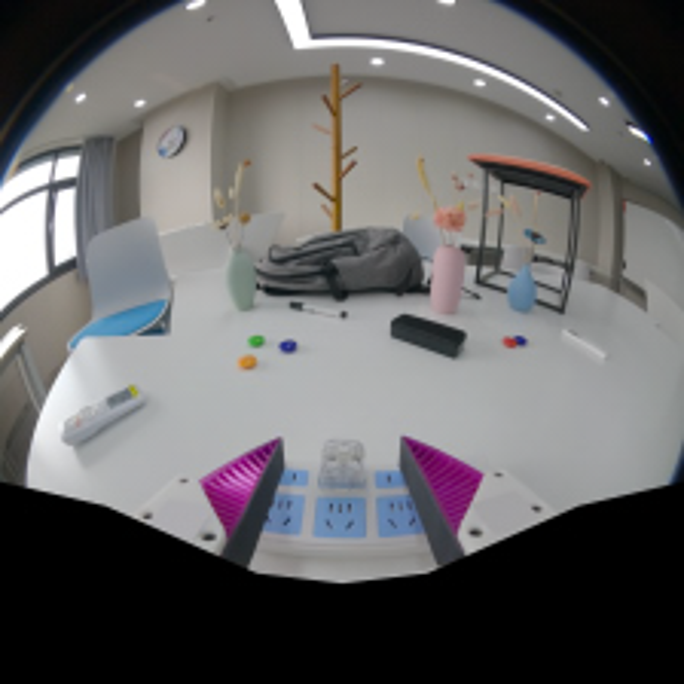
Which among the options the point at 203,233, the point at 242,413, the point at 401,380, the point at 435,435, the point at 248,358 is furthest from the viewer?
the point at 203,233

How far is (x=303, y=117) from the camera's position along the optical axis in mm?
1928

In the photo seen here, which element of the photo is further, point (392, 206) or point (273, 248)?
point (392, 206)

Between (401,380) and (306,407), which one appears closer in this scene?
(306,407)

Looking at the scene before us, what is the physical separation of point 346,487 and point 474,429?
6.90 inches

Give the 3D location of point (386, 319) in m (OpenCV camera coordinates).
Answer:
(0.094, -0.047, 0.567)

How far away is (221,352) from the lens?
44.0cm

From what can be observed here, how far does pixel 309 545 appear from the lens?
0.141 m

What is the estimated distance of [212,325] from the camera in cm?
55.1

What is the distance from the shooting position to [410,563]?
14.2 centimetres

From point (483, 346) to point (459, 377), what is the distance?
0.131 m

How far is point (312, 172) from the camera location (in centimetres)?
223.6

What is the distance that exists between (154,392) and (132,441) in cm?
10.6

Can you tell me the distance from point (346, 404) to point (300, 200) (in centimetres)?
255.8

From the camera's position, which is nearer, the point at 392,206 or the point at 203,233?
the point at 203,233

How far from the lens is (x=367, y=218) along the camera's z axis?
98.71 inches

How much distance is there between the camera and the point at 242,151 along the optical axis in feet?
6.781

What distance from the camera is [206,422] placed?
28.1 cm

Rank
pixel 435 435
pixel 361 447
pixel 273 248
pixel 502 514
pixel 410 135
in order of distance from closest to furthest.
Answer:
pixel 502 514
pixel 361 447
pixel 435 435
pixel 273 248
pixel 410 135

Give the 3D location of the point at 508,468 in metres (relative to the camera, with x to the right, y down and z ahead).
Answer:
(0.171, 0.132, 0.212)

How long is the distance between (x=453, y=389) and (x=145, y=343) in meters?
0.599

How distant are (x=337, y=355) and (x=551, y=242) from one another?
3.731 meters

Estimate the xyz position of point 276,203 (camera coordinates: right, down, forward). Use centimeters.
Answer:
(-66.2, -138.3, 236.9)
